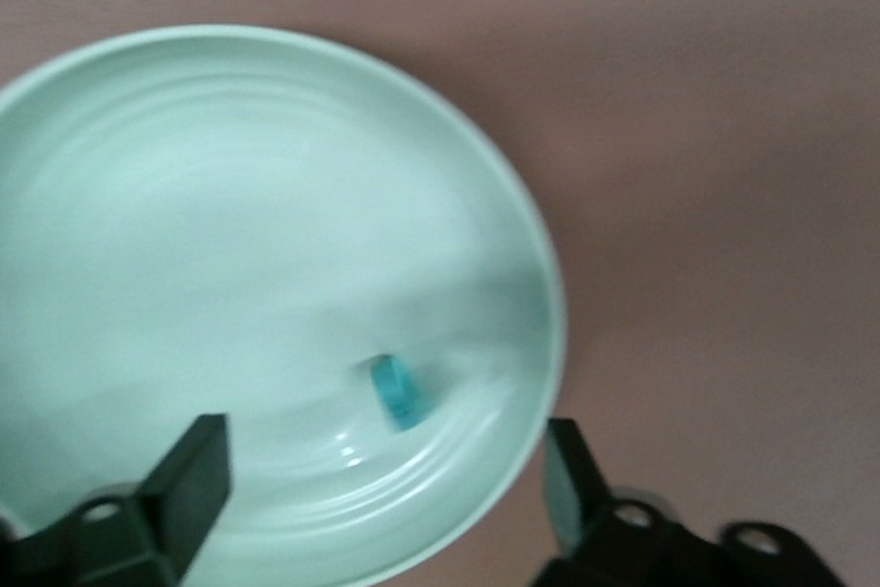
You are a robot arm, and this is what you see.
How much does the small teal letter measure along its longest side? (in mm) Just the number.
27
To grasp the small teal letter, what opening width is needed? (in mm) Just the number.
16
